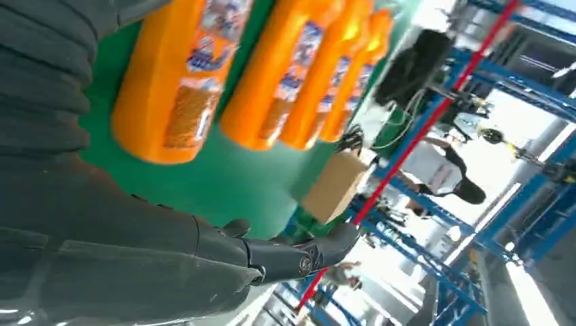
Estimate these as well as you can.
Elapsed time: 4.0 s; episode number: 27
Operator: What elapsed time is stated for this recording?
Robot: 4.0 s
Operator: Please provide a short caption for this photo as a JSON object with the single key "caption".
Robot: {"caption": "A robot's wrist view of a workspace with a green surface, with blue metal frames and a person in the background"}
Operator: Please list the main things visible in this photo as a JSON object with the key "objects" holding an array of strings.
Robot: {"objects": ["orange bottles with printed labels", "green surface", "brown box", "black gripper or robotic hand", "red bar", "blue metal frames", "person wearing a dark cap"]}
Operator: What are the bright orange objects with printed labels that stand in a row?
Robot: They are orange plastic bottles with printed labels.
Operator: Find which of point column 244, row 126 and the bottle located at column 180, row 81 lies farther from the camera.
Robot: point column 244, row 126
Operator: Estimate the distance that separates point column 316, row 30 and the bottle located at column 180, row 81.
Robot: 19.4cm
